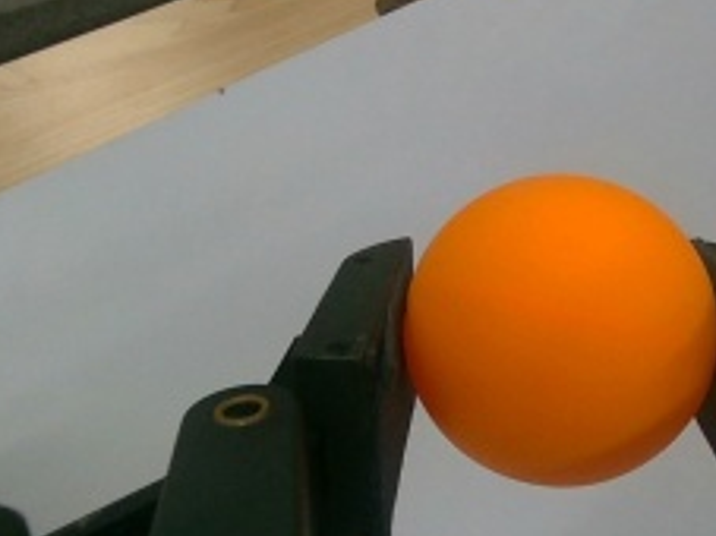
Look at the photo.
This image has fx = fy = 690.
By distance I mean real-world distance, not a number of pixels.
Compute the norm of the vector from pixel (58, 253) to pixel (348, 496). It's about 26.6 centimetres.
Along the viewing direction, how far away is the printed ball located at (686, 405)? I can't tell, because I don't see any printed ball.
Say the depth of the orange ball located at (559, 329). About 7.8 centimetres.
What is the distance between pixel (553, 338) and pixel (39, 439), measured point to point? roughly 23.8 centimetres
